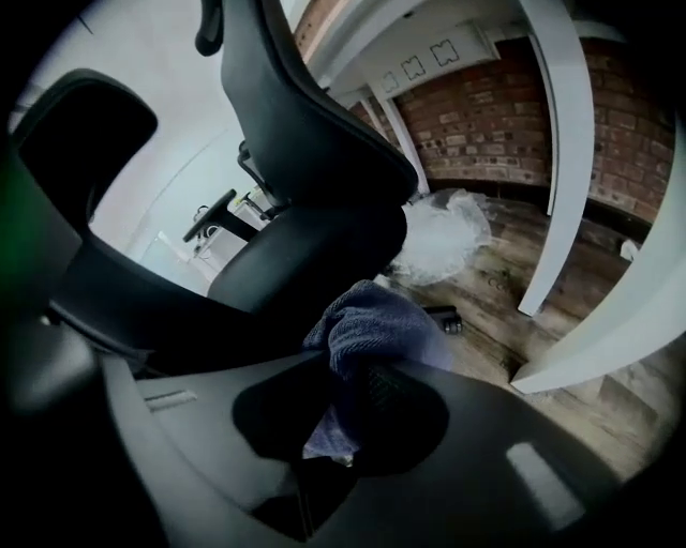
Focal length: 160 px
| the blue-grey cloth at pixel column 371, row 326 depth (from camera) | 0.10 meters |
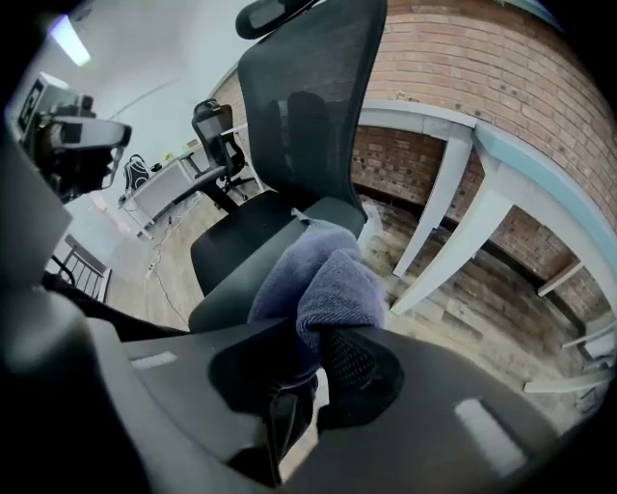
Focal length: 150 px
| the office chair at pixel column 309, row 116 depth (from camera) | 0.26 meters |
